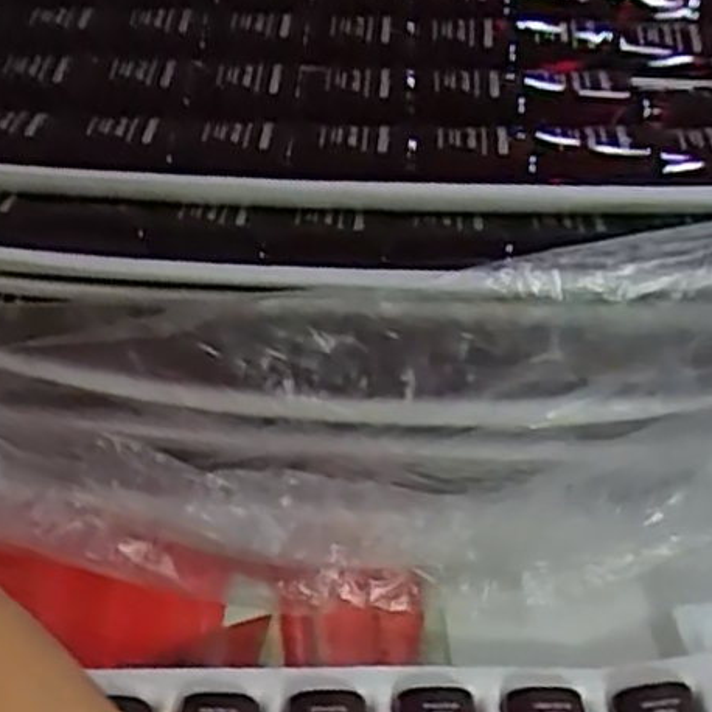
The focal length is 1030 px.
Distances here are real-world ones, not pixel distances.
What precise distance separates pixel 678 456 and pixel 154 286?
197mm

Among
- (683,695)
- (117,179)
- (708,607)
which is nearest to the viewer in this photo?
(117,179)

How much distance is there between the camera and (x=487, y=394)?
37.6 cm

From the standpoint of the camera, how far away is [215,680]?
39.5 centimetres

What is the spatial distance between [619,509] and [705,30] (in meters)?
0.193

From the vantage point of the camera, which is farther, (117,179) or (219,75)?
(219,75)

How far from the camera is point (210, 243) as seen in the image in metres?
0.349

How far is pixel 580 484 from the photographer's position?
0.383 metres

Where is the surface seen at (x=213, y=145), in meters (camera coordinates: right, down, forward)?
(-0.049, -0.071, 0.356)

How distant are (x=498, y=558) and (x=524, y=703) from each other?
0.184ft

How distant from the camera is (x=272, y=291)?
1.168 ft

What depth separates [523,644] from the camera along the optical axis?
0.425 m

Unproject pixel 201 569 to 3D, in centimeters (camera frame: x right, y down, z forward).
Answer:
(-6.6, 9.1, 43.0)

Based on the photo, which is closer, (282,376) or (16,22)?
(282,376)

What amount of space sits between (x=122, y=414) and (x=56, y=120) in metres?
0.110

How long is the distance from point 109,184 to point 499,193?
0.426ft

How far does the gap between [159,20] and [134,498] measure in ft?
0.638

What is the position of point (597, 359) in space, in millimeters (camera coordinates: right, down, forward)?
(86, 2, 372)

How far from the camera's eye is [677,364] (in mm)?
369

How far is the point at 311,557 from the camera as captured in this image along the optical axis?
0.400 metres

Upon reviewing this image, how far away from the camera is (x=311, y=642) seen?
0.432m

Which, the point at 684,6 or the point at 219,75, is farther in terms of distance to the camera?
the point at 684,6

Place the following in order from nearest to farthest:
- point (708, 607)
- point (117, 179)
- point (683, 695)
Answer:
point (117, 179)
point (683, 695)
point (708, 607)
